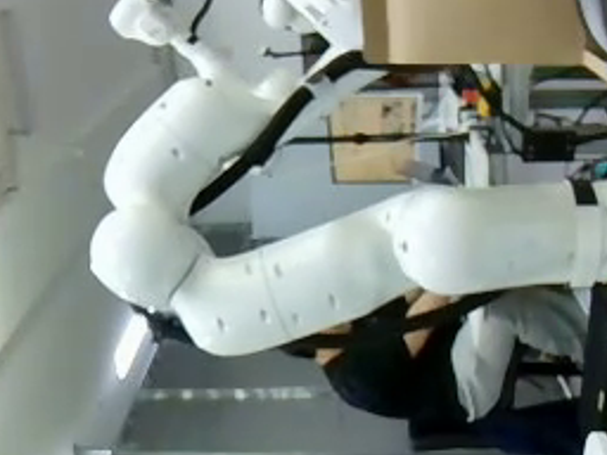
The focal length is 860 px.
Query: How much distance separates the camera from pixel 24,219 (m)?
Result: 3.58m.
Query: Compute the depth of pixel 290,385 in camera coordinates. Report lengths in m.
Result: 4.79m.
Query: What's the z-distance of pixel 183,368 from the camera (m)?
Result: 4.91m.
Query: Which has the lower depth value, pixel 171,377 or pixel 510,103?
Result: Pixel 510,103.
